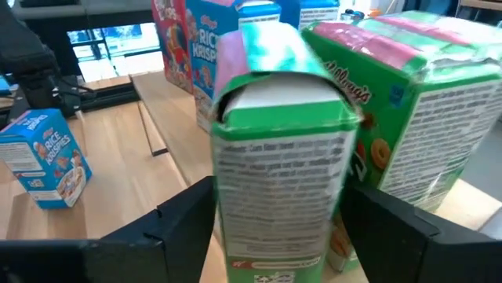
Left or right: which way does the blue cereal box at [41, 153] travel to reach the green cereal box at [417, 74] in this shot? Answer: Right
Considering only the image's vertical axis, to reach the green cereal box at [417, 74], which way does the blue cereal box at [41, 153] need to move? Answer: Up
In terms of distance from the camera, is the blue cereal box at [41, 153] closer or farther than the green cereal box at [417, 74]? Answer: Farther
